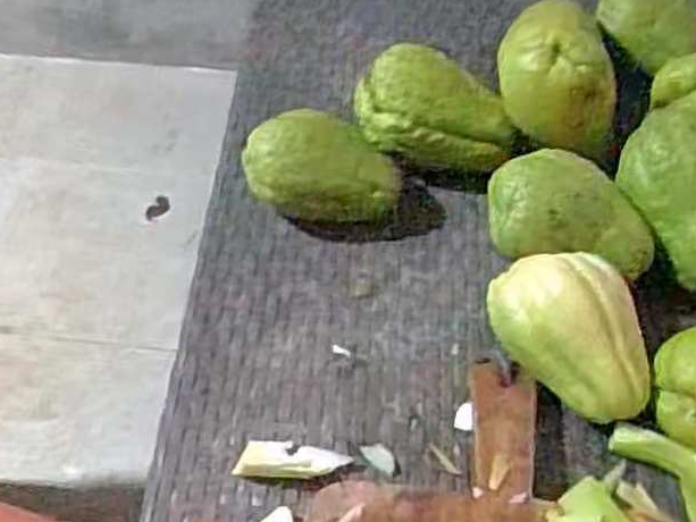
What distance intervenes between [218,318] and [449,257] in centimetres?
18.2

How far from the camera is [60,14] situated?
1.806 meters

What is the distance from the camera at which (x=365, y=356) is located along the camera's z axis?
631mm

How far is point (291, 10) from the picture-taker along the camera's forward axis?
2.866ft

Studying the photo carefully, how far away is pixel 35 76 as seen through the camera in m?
1.853

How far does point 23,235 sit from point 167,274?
0.900ft

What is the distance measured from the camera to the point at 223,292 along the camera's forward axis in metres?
0.664

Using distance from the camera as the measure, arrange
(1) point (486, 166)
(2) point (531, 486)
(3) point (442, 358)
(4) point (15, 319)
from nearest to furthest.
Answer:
(2) point (531, 486)
(3) point (442, 358)
(1) point (486, 166)
(4) point (15, 319)

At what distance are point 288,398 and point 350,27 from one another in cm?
41.1

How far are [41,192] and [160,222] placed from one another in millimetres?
235

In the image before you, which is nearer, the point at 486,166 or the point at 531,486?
the point at 531,486

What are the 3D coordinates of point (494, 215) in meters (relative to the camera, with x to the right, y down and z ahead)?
(0.106, -0.033, 0.646)

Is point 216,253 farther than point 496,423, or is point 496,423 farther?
point 216,253

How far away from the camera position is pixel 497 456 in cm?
55.7

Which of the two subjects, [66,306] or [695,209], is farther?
[66,306]

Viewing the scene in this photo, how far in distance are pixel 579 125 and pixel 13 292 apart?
3.705ft

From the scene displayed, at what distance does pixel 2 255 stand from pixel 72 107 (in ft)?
1.285

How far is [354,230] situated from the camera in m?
0.694

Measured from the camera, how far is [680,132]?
0.633 meters

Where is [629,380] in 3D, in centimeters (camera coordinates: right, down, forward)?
(17.8, 7.6, 56.3)

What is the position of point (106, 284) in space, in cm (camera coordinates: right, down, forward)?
(-41.6, 4.0, 154.0)

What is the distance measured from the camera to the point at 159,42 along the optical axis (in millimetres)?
1821

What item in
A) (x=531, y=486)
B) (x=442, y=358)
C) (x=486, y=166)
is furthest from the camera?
(x=486, y=166)
